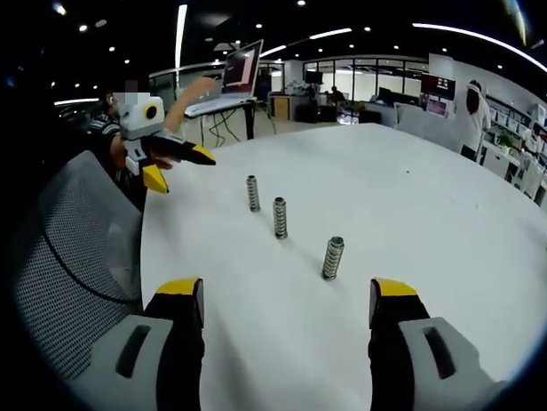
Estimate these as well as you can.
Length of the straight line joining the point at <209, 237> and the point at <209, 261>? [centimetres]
About 4.5 cm
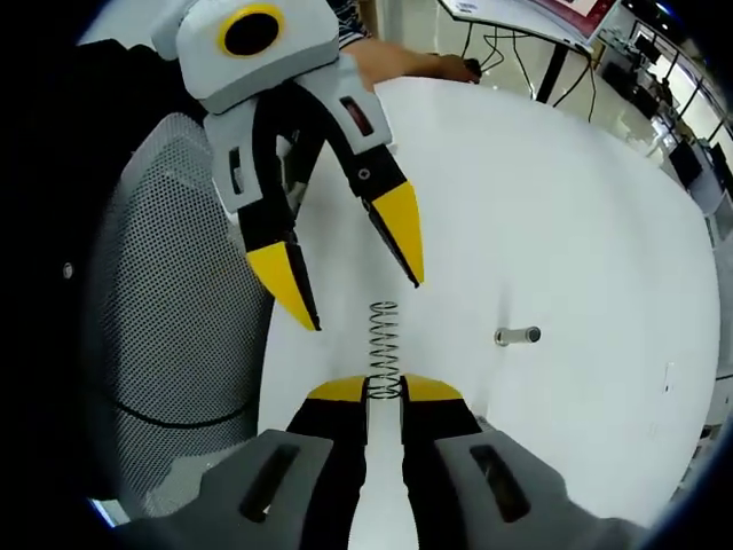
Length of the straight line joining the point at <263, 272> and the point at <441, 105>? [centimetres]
About 34.3 cm
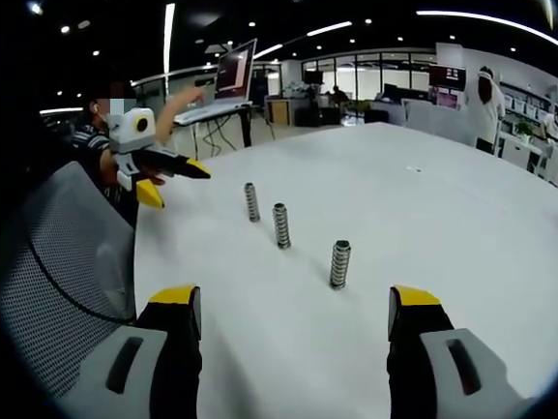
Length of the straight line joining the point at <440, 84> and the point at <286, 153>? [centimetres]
About 457.7 cm
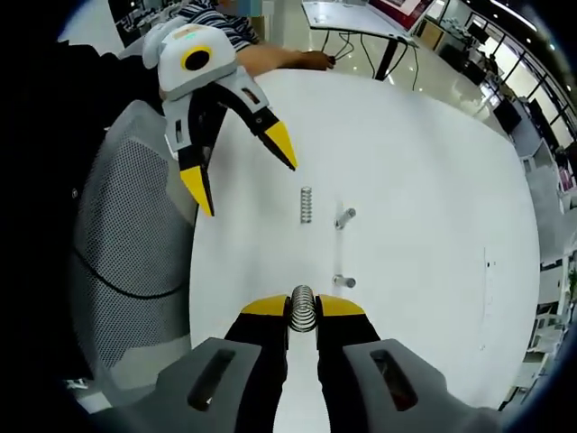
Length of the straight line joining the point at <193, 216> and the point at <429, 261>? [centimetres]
About 40.4 cm
